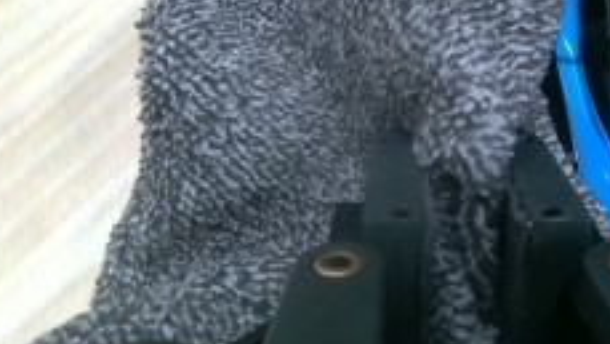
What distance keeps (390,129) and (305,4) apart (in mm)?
32

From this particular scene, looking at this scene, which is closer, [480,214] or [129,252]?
[480,214]

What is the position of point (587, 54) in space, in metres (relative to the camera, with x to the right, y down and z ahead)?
(0.064, -0.027, 0.123)

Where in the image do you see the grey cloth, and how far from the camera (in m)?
[366,57], 0.095 m

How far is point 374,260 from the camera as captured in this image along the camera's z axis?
6.7cm

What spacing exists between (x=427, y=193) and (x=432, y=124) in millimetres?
11

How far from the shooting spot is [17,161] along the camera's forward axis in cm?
13.5

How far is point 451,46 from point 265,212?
45 millimetres

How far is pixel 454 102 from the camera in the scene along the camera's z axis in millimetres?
80

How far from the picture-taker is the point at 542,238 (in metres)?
0.067

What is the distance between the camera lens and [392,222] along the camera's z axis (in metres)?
0.071

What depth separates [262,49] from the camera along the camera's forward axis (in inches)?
4.38

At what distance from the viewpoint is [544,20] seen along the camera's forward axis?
0.262 feet

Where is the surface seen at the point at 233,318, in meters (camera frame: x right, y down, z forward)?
(-0.011, 0.023, 0.094)

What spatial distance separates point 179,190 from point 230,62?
0.025 meters

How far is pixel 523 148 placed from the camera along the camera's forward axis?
0.270 feet

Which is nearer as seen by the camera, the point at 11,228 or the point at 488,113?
the point at 488,113

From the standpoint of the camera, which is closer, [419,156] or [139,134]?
[419,156]
